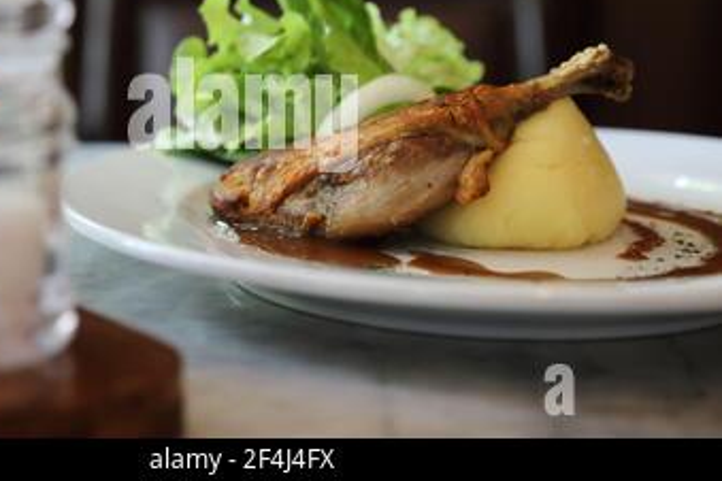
Figure out the length of the roasted duck leg bone. A rough figure will do. Reply in plain English.
My estimate is 17 cm.

Give me the depth of the white onion slice. A rough figure will do. Reply in plain English.
About 95 cm.

